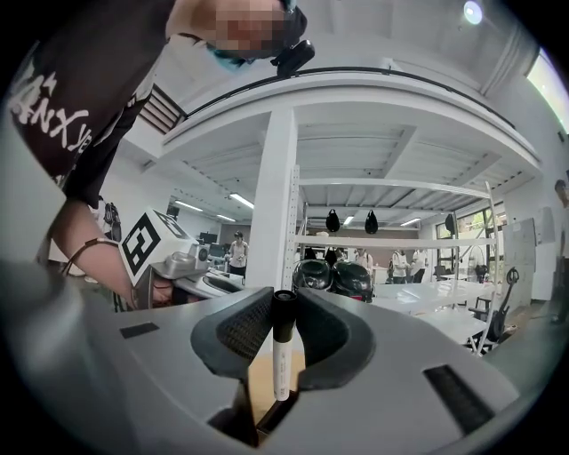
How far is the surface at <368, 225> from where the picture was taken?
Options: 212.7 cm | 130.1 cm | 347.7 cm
130.1 cm
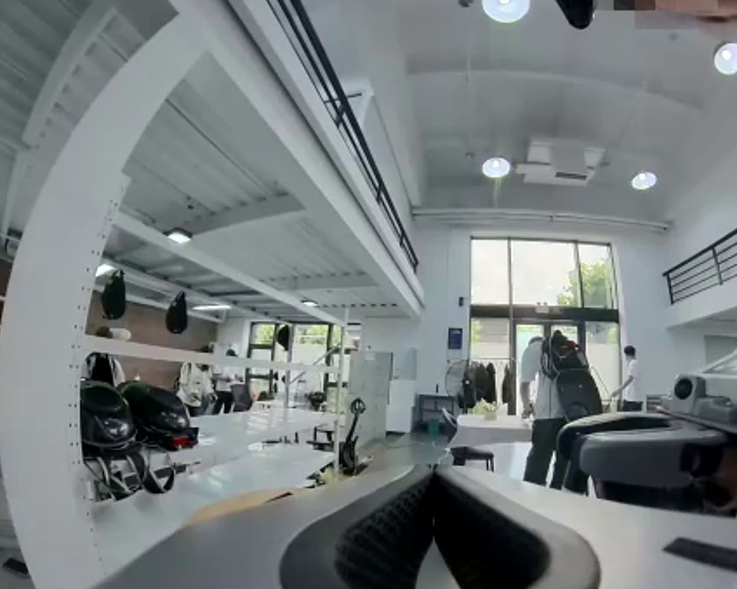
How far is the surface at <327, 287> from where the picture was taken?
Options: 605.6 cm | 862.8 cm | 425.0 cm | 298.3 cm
425.0 cm
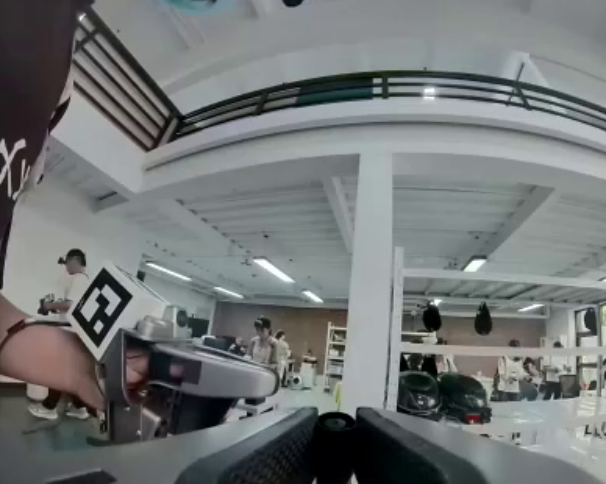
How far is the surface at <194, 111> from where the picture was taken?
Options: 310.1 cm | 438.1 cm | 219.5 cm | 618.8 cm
310.1 cm
